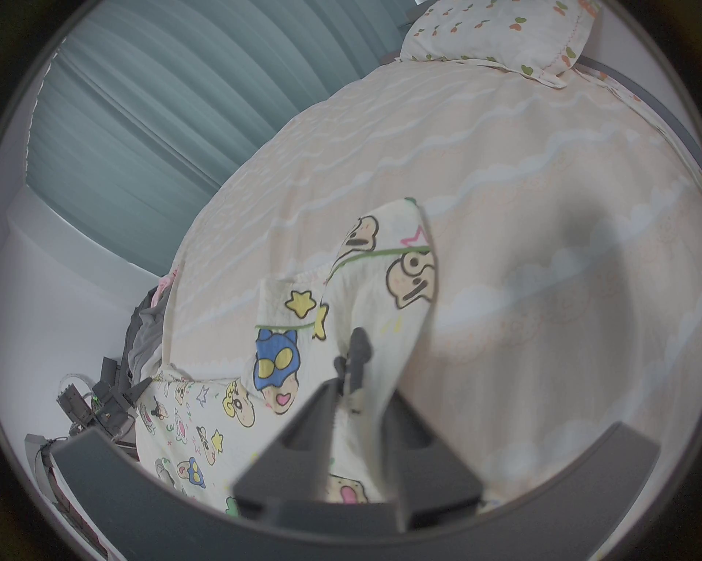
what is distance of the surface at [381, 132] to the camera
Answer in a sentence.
The estimated depth of the surface at [381, 132] from the camera is 0.203 meters.
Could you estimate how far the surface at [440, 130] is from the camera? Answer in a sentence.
The z-distance from the camera to the surface at [440, 130] is 0.147 meters.
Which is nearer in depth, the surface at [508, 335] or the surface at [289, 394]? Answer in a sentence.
From the camera's viewpoint, the closer of the surface at [508, 335] and the surface at [289, 394] is the surface at [508, 335].
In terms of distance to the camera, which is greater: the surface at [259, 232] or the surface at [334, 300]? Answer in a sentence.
Of the two, the surface at [259, 232] and the surface at [334, 300], the farther is the surface at [259, 232].
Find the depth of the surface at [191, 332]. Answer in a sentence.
Seen from the camera, the surface at [191, 332] lies at a depth of 0.258 meters.
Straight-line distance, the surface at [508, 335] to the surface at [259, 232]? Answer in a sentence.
Measured in 3D, the distance from the surface at [508, 335] to the surface at [259, 232] is 0.285 meters.
